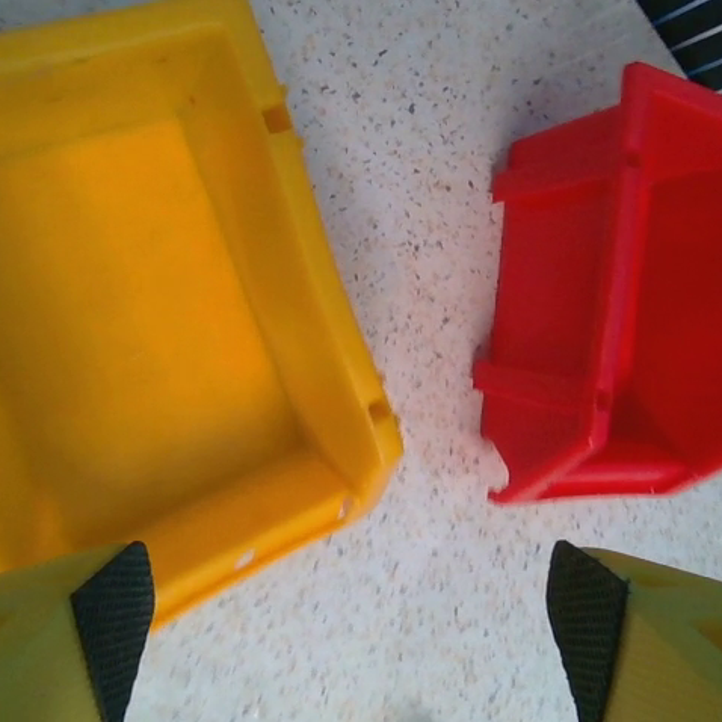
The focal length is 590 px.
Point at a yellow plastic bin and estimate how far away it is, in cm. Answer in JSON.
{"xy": [112, 351], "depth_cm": 21.8}
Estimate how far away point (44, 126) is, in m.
0.176
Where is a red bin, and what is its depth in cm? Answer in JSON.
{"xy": [630, 375], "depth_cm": 32.8}
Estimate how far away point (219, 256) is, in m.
0.230
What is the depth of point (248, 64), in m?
0.153
